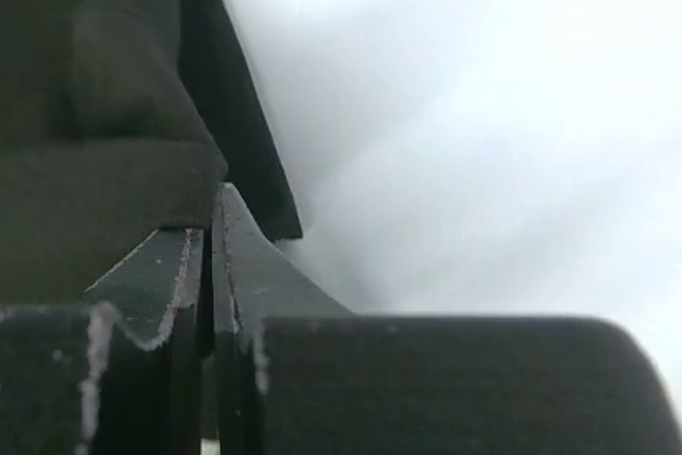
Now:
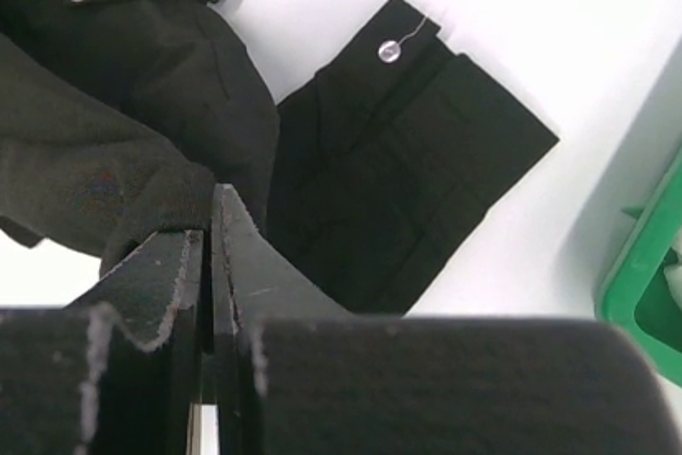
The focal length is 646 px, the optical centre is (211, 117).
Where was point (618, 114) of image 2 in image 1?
out of view
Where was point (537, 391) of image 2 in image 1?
on the gripper
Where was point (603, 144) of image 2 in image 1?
out of view
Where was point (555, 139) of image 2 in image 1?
out of view
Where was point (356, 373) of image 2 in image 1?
on the gripper
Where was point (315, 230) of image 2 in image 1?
out of view
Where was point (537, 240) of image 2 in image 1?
out of view
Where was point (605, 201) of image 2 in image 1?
out of view
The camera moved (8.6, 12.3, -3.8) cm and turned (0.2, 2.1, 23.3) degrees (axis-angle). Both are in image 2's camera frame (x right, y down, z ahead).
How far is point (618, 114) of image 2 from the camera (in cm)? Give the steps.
Same point in image 1: out of view, so can't triangulate
Depth by eye: about 33.0 cm
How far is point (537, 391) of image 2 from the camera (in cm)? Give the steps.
Same point in image 1: it moves with the camera, so can't triangulate
Depth by eye: about 3.1 cm
